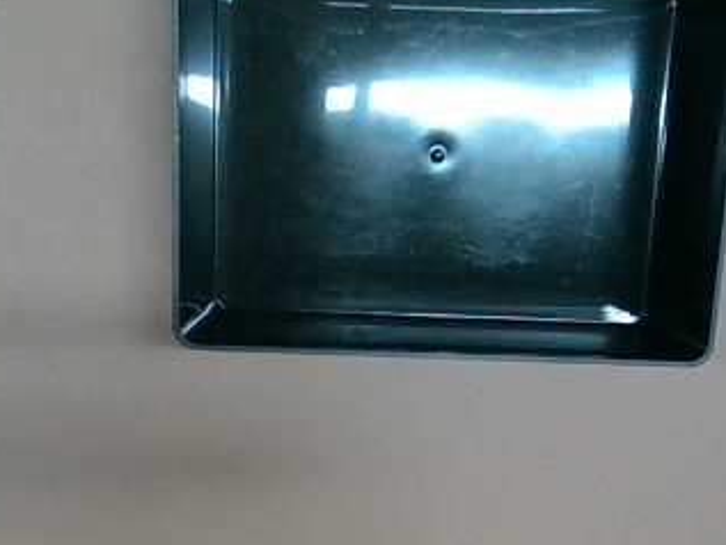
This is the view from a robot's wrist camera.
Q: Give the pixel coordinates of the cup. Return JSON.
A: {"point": null}
Q: Estimate depth: the black box located at 443,145. Report lengths in centimeters. Return JSON.
A: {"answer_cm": 61.6}
Q: Let me know the depth of the spot at 298,353. Report lengths in centimeters. Return JSON.
A: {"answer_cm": 56.8}
Q: Estimate depth: the spot at 484,374. Report lengths in centimeters. Return JSON.
A: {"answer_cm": 62.9}
